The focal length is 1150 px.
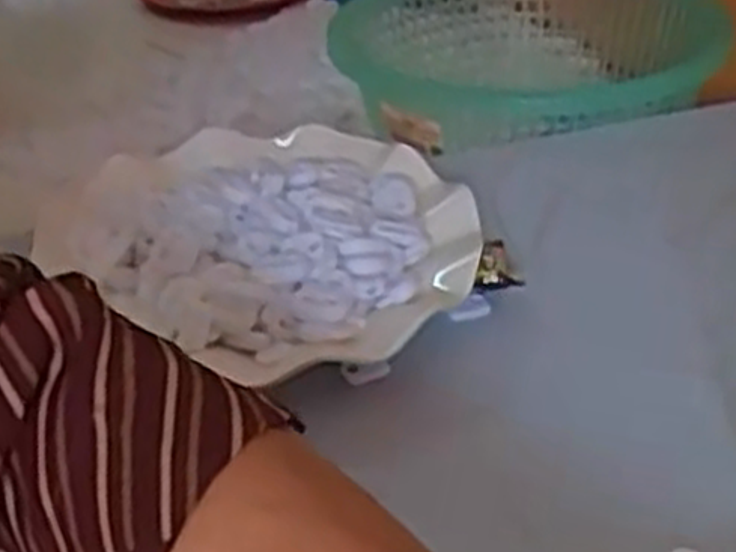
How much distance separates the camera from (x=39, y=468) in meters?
0.306

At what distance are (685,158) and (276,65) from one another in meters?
0.425

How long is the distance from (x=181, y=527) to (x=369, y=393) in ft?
0.583

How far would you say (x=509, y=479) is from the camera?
0.432 m

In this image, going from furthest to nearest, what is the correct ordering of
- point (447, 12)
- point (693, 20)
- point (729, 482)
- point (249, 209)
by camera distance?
point (447, 12) → point (693, 20) → point (249, 209) → point (729, 482)

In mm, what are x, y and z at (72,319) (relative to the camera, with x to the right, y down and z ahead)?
(-79, 12, 319)

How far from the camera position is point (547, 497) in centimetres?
42.6

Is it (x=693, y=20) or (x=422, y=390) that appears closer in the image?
(x=422, y=390)

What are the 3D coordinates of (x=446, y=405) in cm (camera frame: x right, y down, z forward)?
(3.1, 5.1, 45.2)

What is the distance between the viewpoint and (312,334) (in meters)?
0.442

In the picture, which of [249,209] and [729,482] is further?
[249,209]

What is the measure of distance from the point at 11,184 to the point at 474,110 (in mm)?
328

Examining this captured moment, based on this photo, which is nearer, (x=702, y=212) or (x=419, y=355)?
(x=419, y=355)

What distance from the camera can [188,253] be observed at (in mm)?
480

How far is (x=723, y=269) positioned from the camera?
1.792 ft

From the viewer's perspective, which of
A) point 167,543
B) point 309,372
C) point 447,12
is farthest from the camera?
point 447,12

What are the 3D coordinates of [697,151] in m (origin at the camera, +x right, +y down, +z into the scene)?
(0.176, -0.067, 0.605)

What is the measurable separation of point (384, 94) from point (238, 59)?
31.2 cm

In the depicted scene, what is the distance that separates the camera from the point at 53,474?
30.3 cm

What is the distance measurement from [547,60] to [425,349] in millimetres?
455

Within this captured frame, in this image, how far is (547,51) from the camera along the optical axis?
0.854 meters

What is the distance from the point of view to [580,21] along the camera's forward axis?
0.822 m

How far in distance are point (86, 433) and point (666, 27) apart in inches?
23.22
